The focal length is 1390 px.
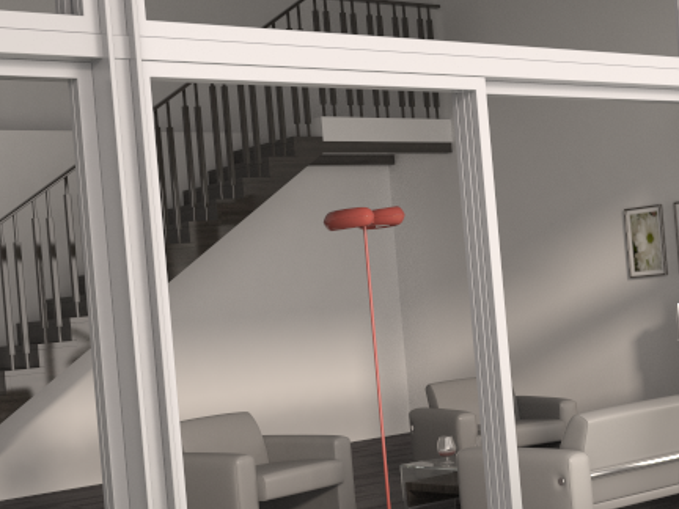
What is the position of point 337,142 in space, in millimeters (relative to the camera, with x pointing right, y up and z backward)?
(-15, 996, -12437)

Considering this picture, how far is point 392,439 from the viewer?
13.4 m

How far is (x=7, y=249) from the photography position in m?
11.6

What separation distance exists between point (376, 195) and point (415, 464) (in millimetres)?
5943

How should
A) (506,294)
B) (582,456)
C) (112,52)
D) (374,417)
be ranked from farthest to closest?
1. (374,417)
2. (506,294)
3. (582,456)
4. (112,52)

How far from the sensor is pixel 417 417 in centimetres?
990

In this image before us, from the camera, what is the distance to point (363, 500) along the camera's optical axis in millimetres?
9414

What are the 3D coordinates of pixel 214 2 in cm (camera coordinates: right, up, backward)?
(-124, 253, -1417)

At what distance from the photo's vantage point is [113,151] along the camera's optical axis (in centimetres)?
468

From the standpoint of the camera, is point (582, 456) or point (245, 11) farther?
point (245, 11)

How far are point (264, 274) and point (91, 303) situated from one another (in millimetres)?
8314

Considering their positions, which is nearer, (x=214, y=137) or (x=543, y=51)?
(x=543, y=51)

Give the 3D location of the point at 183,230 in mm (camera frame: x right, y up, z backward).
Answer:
(-1274, 197, -11561)

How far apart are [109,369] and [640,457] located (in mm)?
3225

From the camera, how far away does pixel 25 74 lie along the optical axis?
4.64 meters

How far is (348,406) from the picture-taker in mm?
13498

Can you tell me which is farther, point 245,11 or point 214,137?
point 245,11

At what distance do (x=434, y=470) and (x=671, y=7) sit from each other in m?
4.66

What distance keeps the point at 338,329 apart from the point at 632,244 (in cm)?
330

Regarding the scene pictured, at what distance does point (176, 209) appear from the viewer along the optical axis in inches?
450

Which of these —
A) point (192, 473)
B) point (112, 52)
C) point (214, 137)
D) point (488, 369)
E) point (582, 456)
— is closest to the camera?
point (112, 52)

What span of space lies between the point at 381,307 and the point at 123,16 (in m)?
9.23

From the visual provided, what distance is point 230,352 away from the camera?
12.8 m
